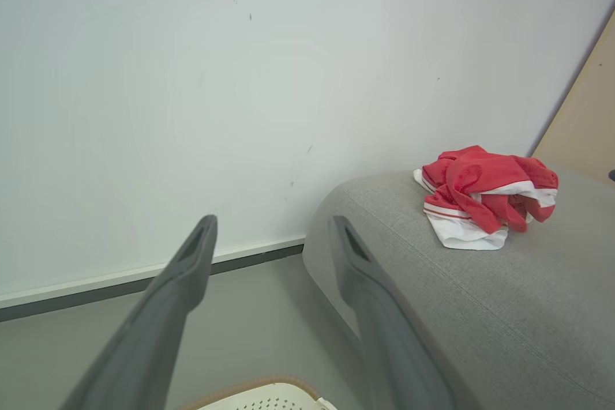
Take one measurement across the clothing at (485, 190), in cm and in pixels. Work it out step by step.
Actual size ≈ 20.0 cm
Opposite edges: (431, 224), (537, 159)
Size in the image = √((537 - 431)² + (224 - 159)²) = 124 px
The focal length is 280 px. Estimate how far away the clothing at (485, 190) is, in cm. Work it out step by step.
Distance = focal length × actual size / size in the image = 280 × 20.0 / 124 = 45.2 cm
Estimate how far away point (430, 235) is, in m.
0.451
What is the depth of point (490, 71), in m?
0.802
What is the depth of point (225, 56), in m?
0.476
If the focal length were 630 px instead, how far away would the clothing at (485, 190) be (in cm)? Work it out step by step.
Distance = focal length × actual size / size in the image = 630 × 20.0 / 124 = 101.6 cm
